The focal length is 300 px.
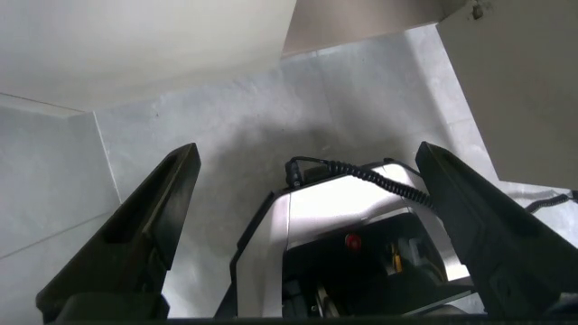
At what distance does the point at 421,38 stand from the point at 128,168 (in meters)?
0.77

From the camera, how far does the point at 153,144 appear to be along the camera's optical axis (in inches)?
27.05

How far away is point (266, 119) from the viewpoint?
71.6cm

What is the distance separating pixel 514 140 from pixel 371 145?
293 millimetres

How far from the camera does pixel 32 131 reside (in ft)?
1.51

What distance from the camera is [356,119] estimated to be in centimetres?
73.1

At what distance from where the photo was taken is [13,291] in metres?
0.37

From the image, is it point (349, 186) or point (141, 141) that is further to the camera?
point (141, 141)

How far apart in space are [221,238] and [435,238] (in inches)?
19.31

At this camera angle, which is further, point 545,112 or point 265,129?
point 265,129

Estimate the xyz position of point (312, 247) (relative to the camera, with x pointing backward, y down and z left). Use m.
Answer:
(-0.532, 0.150, -0.044)

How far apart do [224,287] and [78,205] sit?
0.40m

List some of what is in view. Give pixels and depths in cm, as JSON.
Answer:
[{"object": "floor", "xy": [361, 99], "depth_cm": 72.4}]

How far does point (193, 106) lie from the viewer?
68.9 centimetres

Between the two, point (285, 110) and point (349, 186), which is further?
point (285, 110)

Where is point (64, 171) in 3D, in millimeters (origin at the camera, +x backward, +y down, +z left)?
(-521, 12, 402)

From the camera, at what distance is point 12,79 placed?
31.5 cm

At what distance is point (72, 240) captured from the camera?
1.651ft
